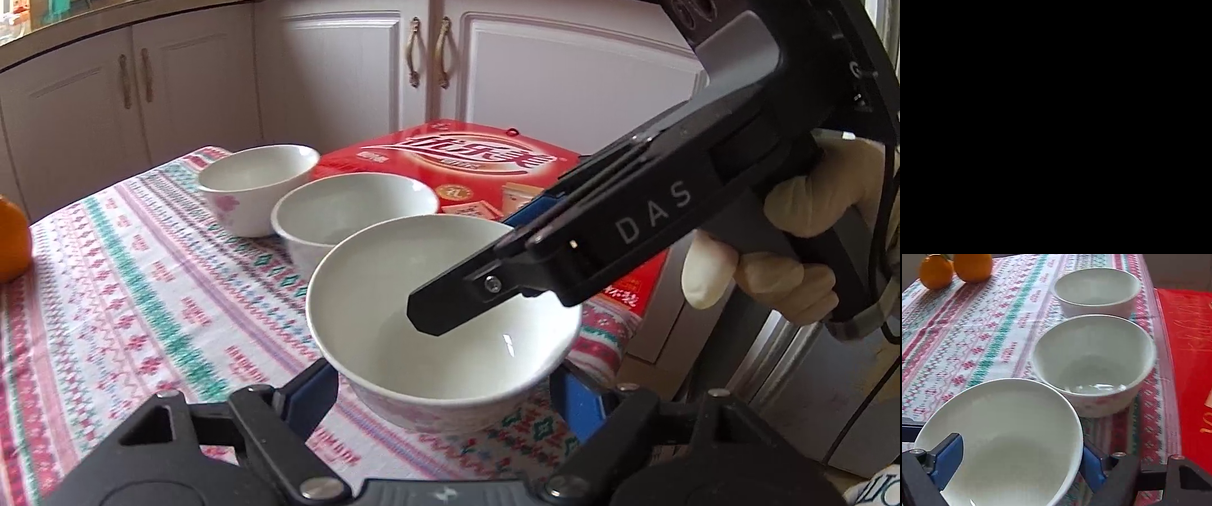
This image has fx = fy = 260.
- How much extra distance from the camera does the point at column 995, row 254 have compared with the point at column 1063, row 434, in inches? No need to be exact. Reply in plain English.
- In this image, the point at column 995, row 254 is behind the point at column 1063, row 434 by roughly 37 inches.
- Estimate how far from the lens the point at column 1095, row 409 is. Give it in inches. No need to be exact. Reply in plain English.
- The camera sees the point at column 1095, row 409 at a depth of 8 inches.
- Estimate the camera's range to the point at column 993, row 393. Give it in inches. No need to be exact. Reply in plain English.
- The picture puts the point at column 993, row 393 at a depth of 7 inches.
